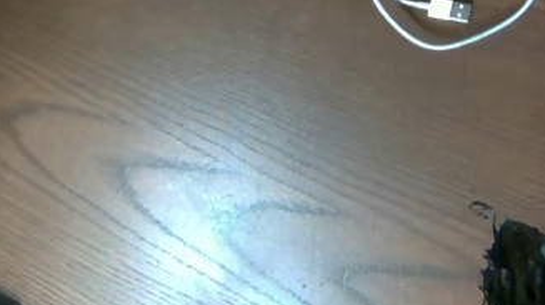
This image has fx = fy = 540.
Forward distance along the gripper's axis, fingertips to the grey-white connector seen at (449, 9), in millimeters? 279 mm
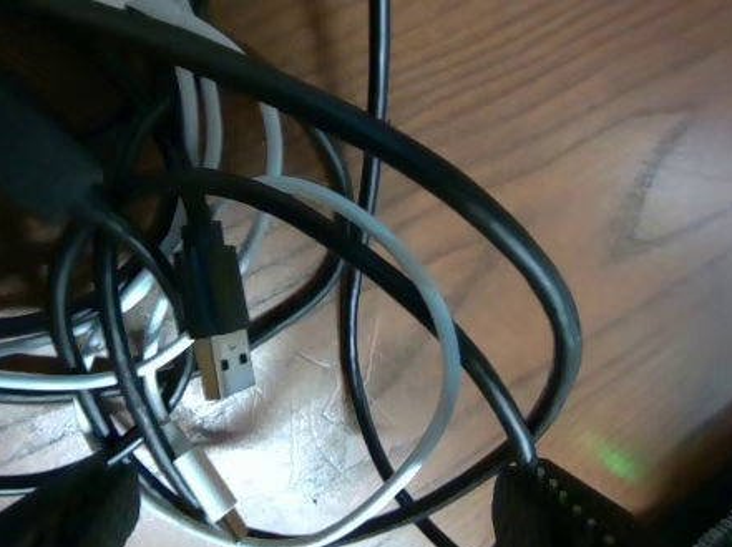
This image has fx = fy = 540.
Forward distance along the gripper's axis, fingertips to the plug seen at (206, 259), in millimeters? 25 mm
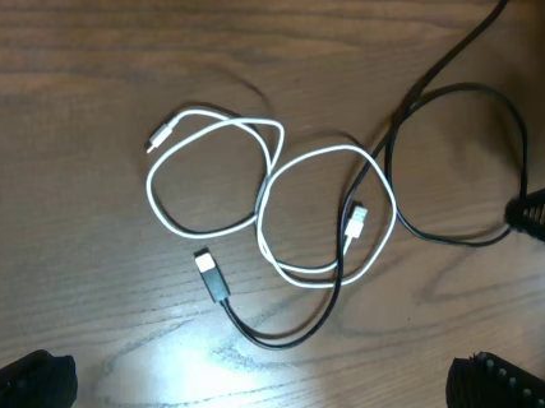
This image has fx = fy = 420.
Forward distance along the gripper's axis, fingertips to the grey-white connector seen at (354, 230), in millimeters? 242 mm
